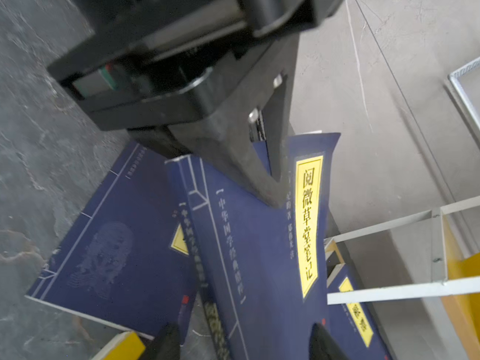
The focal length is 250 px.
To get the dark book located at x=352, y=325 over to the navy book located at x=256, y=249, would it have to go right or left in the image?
left

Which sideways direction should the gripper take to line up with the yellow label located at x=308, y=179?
right

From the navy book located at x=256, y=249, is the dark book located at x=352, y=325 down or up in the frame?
down

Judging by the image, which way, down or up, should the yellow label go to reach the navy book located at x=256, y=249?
down

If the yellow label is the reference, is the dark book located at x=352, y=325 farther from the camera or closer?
farther

